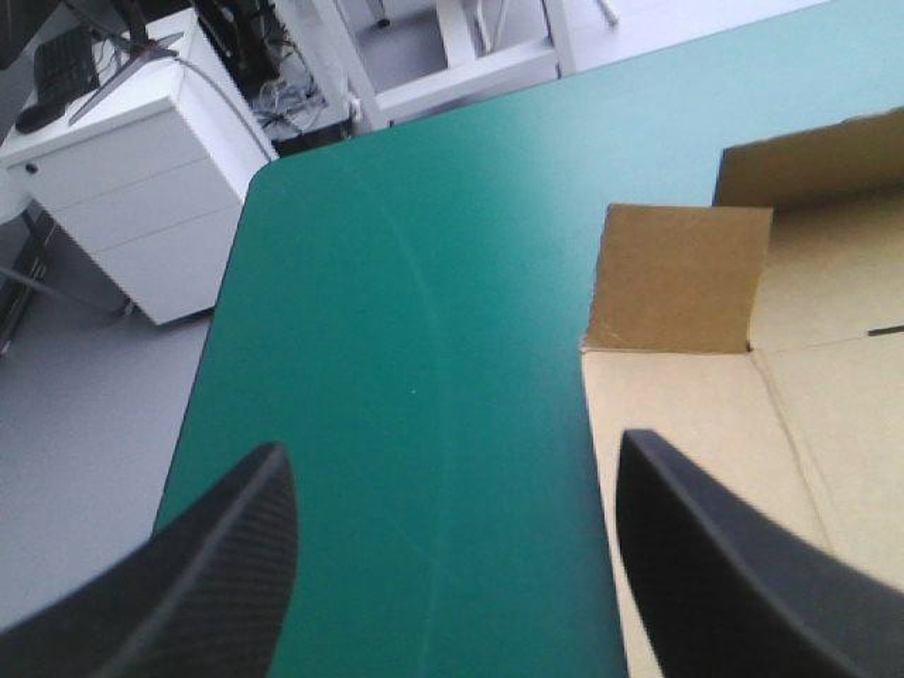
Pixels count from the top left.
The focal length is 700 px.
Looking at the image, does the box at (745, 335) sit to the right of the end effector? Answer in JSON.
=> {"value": true}
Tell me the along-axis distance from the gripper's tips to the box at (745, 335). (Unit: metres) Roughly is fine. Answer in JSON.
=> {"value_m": 0.26}
